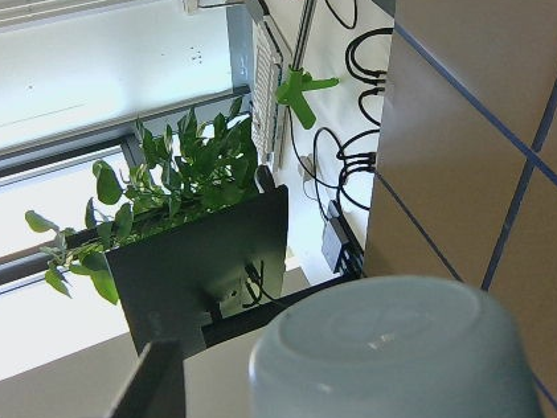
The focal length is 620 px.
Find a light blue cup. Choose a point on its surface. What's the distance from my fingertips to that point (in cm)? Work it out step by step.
Where the fingertips would meet: pixel (368, 351), depth: about 16.0 cm
Light blue cup: pixel (386, 361), depth: about 11.5 cm
Ahead = object depth - fingertip depth = 11.5 - 16.0 = -4.5 cm
Right of the fingertips: about 0.0 cm
Down from the fingertips: about -1.4 cm
Straight-line distance = sqrt(ahead^2 + right^2 + down^2) = sqrt((-4.5)^2 + 0.0^2 + (-1.4)^2) = 4.7 cm
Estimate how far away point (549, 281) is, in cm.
58.0
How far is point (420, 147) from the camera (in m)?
0.733
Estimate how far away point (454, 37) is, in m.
0.606
